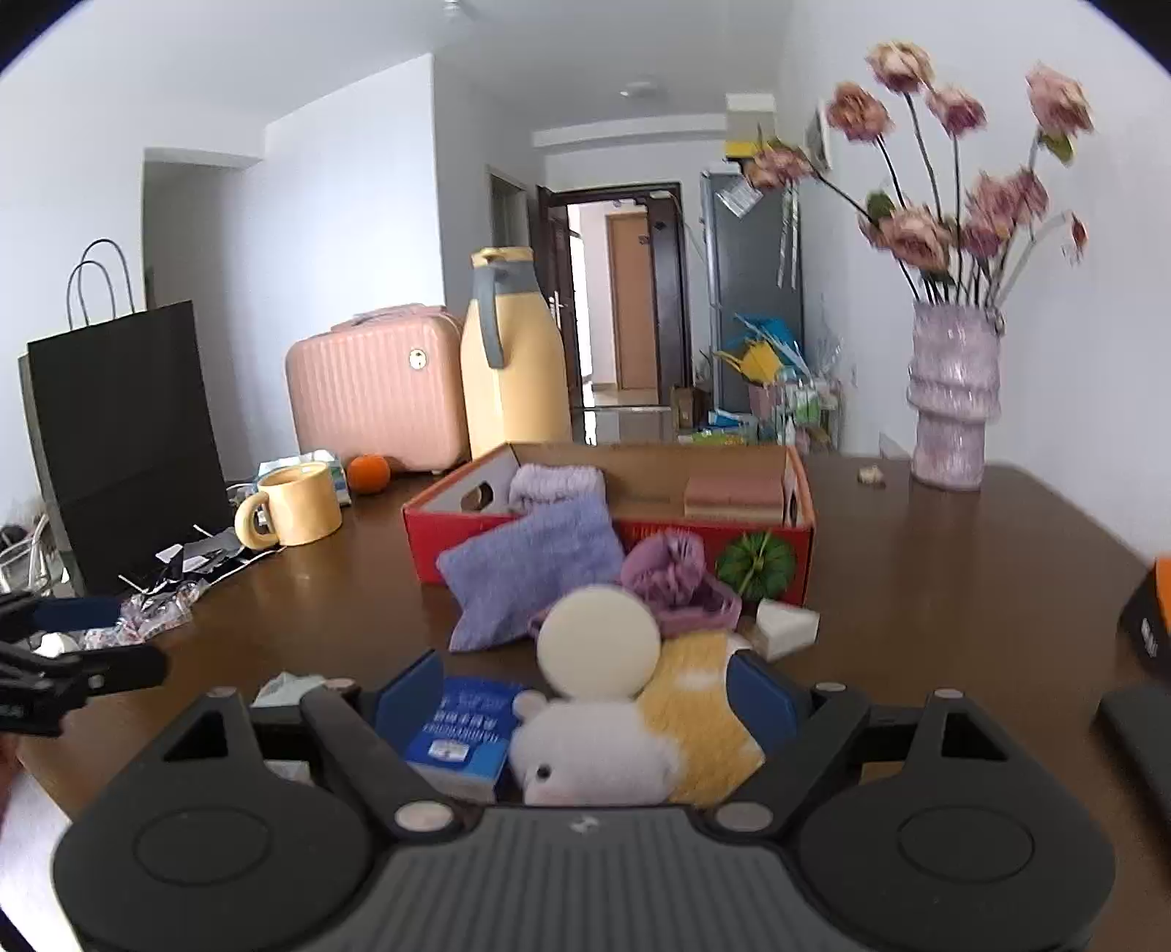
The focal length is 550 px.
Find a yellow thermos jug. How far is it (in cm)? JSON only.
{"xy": [510, 351], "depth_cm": 64.2}
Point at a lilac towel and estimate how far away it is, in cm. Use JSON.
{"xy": [514, 570], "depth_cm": 37.4}
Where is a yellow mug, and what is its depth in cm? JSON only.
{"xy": [298, 500], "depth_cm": 56.3}
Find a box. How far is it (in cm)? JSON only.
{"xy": [648, 477], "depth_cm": 61.1}
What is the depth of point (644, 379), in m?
5.087
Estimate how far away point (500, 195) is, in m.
3.440
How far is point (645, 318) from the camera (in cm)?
485.2
